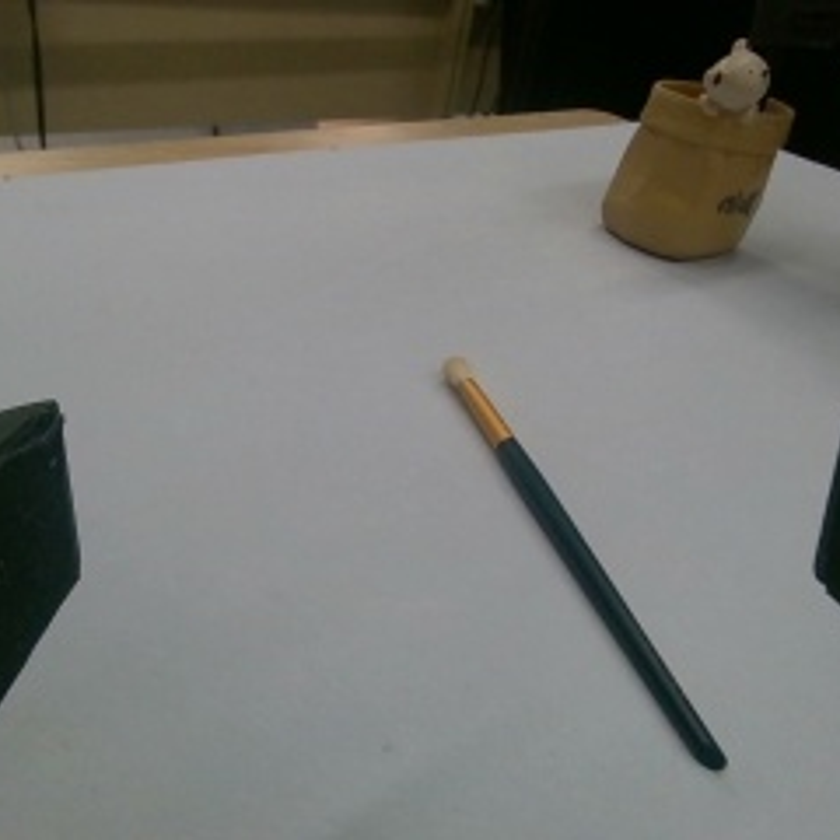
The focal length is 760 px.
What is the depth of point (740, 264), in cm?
40.9
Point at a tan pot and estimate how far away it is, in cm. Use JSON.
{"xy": [684, 194], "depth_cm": 38.2}
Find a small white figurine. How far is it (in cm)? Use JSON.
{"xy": [736, 78], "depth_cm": 34.7}
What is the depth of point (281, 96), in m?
1.71
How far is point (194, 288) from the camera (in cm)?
30.9
